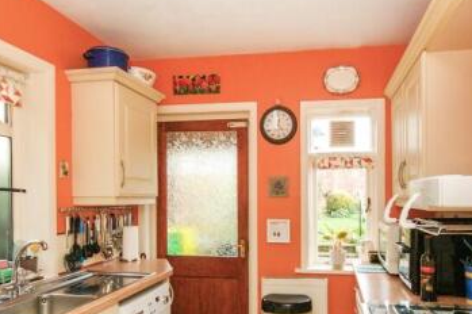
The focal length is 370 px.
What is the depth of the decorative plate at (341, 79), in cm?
268.4
